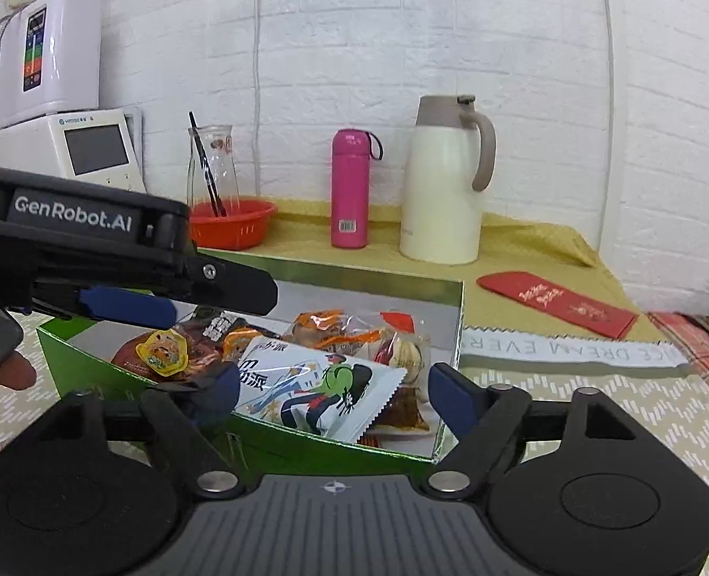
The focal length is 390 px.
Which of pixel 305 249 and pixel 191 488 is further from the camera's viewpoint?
pixel 305 249

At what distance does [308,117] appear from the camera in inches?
26.55

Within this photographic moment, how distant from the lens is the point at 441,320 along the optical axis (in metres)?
0.340

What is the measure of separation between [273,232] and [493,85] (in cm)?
47.9

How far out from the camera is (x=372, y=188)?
70.0 cm

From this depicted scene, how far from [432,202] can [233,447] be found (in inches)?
18.89

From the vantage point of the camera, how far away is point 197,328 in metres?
0.312

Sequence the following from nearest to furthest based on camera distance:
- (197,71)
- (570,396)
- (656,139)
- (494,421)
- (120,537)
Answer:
(120,537), (494,421), (570,396), (656,139), (197,71)

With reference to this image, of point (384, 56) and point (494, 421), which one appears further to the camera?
point (384, 56)

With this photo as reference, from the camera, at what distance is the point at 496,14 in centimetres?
53.6

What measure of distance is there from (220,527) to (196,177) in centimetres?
66.4

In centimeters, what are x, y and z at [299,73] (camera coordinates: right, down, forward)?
(-9.9, -39.3, 64.7)

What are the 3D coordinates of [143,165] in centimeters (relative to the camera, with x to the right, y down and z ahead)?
(-47.7, -27.4, 77.3)

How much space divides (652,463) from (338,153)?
0.626 meters

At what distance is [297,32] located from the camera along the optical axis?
616 mm

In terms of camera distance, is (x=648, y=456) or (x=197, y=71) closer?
(x=648, y=456)

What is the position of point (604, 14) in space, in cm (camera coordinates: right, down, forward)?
(46.6, -48.9, 48.1)

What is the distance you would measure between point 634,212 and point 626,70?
268 mm

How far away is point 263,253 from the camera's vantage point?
2.054 feet

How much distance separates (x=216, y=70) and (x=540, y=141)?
2.069ft

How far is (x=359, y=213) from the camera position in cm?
64.7

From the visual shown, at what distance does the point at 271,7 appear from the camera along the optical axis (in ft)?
1.978

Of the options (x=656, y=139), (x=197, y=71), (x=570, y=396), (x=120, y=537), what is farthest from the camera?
(x=197, y=71)
